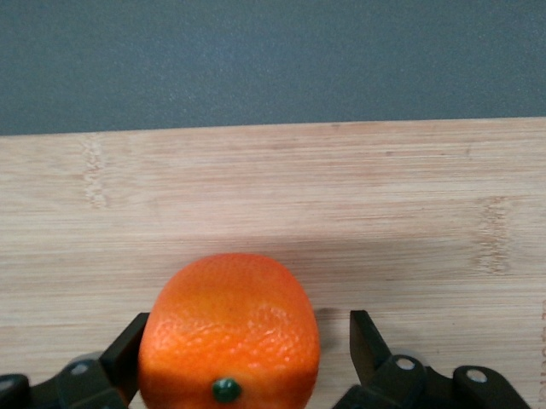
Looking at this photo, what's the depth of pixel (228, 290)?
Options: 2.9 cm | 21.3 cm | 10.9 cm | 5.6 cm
10.9 cm
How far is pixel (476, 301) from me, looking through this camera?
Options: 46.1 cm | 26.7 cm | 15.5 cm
15.5 cm
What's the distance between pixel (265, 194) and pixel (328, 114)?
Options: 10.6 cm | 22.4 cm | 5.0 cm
5.0 cm
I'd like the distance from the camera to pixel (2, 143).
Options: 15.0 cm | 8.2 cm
15.0 cm
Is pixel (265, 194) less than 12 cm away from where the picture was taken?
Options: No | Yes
No
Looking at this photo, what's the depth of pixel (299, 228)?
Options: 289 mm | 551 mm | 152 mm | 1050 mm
152 mm
